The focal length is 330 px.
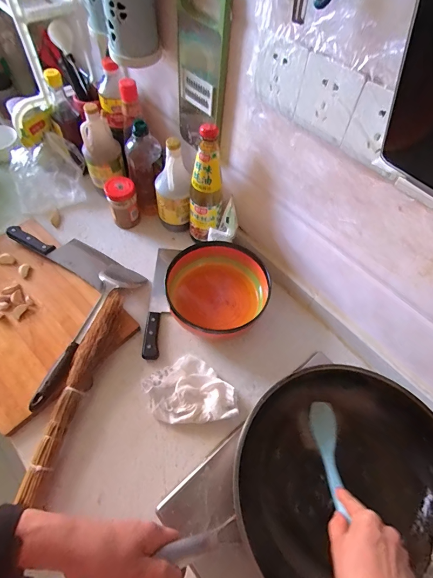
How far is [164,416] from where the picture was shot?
559mm

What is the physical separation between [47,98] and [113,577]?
948mm

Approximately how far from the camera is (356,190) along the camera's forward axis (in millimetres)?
471

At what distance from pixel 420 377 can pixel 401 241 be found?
26.6 cm

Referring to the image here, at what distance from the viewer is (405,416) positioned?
0.50m

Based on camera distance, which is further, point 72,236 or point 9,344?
point 72,236

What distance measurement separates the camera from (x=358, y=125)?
0.41 metres

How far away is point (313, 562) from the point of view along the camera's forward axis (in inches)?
16.86

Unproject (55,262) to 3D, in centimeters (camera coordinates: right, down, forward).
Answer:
(-34.1, -5.6, 69.6)

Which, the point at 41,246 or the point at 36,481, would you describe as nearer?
the point at 36,481

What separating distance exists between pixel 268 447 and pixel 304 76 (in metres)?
0.52

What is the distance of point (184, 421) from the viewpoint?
55.4 centimetres

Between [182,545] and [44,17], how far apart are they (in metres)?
1.03

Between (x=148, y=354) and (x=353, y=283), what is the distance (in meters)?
0.39

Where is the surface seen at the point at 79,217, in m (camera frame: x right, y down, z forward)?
(-0.339, -0.177, 0.810)

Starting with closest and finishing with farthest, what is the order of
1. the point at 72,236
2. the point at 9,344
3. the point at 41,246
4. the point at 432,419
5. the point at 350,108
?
the point at 350,108 → the point at 432,419 → the point at 9,344 → the point at 41,246 → the point at 72,236

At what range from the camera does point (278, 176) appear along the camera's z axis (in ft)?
1.88

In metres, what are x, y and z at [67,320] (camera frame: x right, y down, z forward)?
(-0.296, 0.063, 0.652)

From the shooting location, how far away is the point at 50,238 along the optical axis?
2.401 feet

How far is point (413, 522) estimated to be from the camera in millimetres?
449

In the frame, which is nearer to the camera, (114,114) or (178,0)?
(178,0)

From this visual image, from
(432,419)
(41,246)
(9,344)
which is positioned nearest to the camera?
(432,419)

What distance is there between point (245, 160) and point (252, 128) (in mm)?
63
